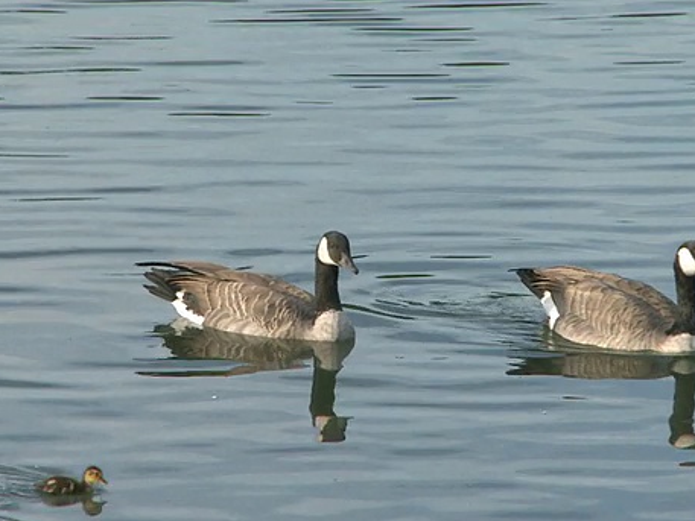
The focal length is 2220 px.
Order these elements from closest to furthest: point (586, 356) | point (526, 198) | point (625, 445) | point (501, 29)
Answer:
point (625, 445)
point (586, 356)
point (526, 198)
point (501, 29)

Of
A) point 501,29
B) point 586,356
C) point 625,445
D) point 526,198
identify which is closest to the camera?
point 625,445

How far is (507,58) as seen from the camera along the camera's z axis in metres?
35.0

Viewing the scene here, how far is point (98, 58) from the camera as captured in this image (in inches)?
1391

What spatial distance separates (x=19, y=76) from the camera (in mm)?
33659

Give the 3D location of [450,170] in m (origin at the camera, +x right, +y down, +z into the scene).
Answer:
(1.23, -1.06, 26.37)

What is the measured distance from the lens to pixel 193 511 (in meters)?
14.2

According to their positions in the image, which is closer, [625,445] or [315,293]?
[625,445]

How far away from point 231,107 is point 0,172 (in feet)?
17.3

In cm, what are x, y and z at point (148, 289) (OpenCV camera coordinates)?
(-184, 27, 2054)

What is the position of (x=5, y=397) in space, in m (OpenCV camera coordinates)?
(-2.63, 1.05, 17.09)

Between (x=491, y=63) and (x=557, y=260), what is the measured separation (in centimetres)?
1274

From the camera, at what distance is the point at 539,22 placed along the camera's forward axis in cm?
3881

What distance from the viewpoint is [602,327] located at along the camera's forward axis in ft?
64.9

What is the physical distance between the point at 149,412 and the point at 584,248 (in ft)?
23.9

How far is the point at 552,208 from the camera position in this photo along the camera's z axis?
24438mm

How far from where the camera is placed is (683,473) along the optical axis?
1535 centimetres

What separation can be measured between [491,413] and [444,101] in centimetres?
1515

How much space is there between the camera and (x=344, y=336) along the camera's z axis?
64.1 feet

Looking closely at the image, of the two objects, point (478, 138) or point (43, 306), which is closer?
point (43, 306)

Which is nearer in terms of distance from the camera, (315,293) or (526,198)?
(315,293)

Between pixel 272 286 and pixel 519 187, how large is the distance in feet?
19.6

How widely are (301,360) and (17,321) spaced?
101 inches
